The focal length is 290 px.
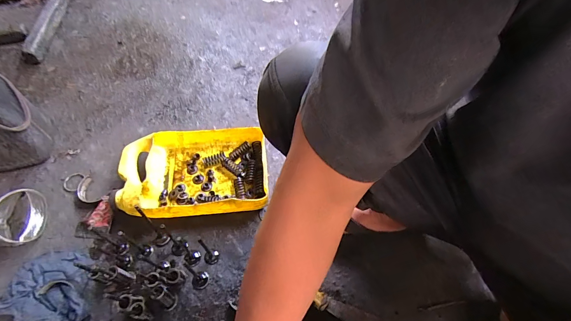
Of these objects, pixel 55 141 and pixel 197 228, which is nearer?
pixel 197 228

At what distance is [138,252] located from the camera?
0.55 meters

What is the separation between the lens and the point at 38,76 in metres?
0.75

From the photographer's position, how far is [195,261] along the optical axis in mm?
548

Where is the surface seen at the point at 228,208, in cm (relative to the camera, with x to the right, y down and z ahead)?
(-10.7, 9.1, 55.8)

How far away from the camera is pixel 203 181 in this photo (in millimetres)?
627

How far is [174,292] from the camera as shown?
51.3 centimetres

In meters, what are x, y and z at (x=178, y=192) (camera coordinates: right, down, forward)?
(-0.221, 0.067, 0.610)

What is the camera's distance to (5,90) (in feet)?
1.76

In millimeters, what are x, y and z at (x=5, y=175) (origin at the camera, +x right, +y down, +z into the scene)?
(-582, 32, 611)

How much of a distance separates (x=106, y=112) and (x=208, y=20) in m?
0.43

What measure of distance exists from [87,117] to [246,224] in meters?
0.47

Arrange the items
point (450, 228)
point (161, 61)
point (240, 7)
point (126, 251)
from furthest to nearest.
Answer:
1. point (240, 7)
2. point (161, 61)
3. point (126, 251)
4. point (450, 228)

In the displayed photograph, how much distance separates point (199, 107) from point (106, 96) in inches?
9.26

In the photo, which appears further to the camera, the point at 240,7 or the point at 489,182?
the point at 240,7

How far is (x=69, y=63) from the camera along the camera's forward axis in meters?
0.79

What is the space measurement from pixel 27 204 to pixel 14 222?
0.04 m

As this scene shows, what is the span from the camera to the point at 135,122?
70.5 cm

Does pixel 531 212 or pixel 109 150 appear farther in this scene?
pixel 109 150

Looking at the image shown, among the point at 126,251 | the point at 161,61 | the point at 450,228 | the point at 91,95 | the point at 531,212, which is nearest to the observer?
the point at 531,212

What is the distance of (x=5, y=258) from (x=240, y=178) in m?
0.44

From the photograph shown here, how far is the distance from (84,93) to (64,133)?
0.421 feet

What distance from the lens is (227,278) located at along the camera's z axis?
531 mm
